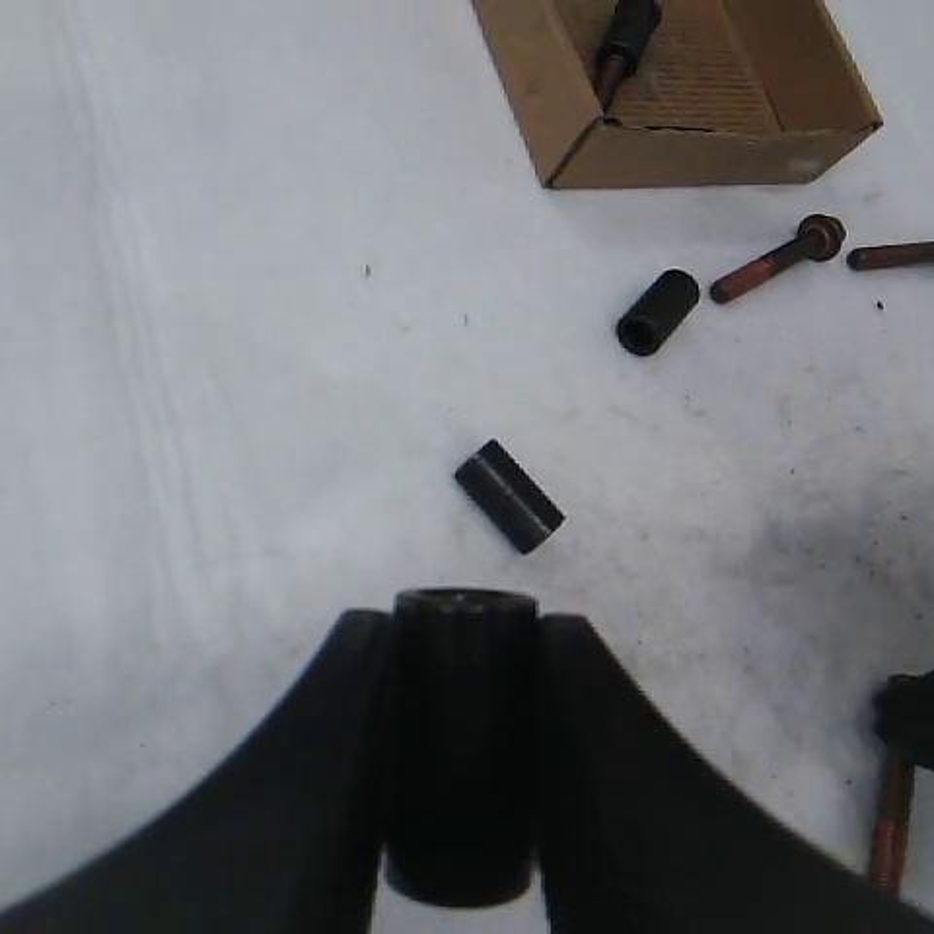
(1) How wide do my fingers need to spread to hold the loose sleeve? Reply in plain English.
Solution: The loose sleeve measures 0.7 inches across.
(2) How far is the white cloth seen at (121, 489) away from the box seen at (724, 150)? Reply in plain English.
Solution: The distance of the white cloth from the box is about 10.4 inches.
(3) Okay, and how long is the loose sleeve? Reply in plain English.
Solution: The longest side of the loose sleeve is approximately 1.3 inches.
